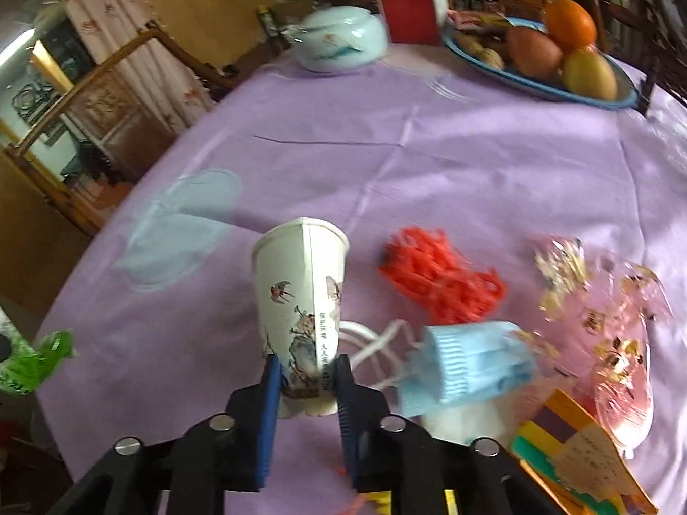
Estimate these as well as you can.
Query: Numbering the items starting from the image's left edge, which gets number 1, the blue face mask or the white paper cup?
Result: The white paper cup
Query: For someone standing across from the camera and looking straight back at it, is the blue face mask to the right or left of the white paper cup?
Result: Left
